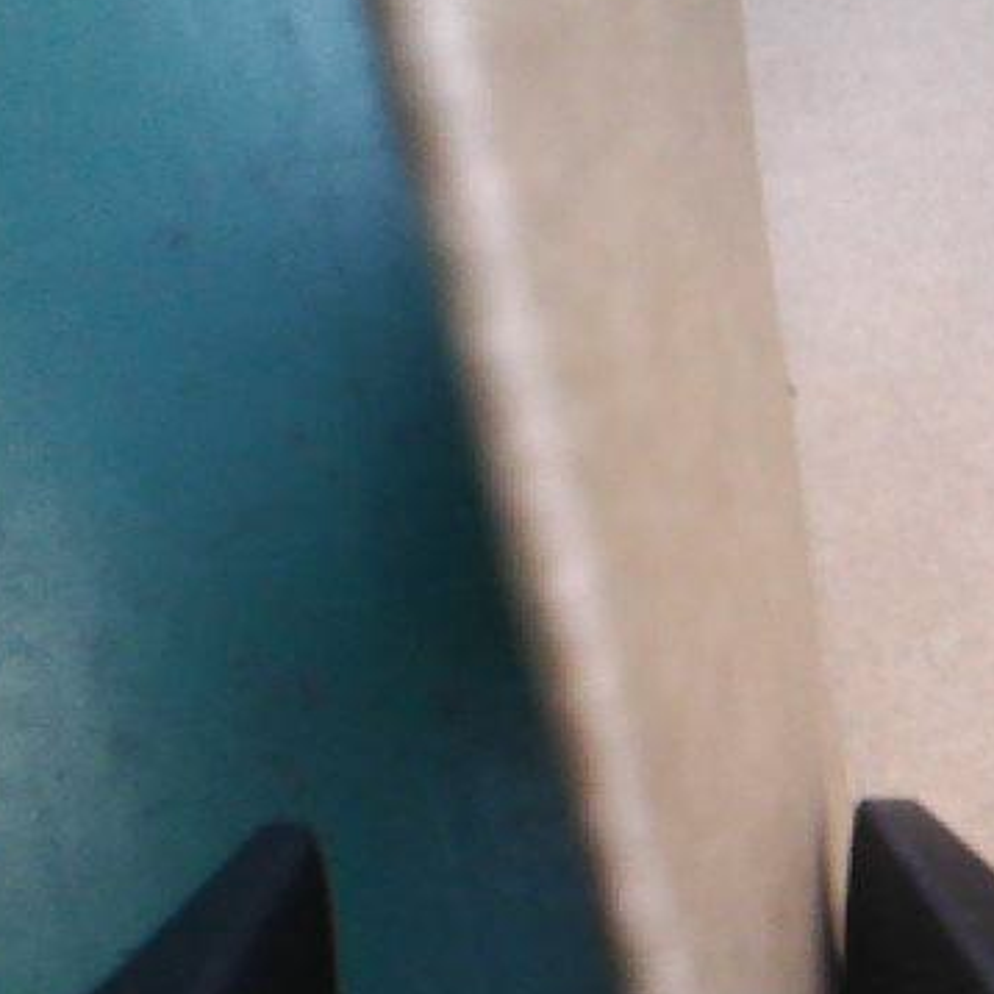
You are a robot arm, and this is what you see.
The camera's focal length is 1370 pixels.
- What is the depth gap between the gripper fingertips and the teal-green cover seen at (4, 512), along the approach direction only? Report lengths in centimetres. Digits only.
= 6.9
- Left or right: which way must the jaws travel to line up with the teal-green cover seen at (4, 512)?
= left
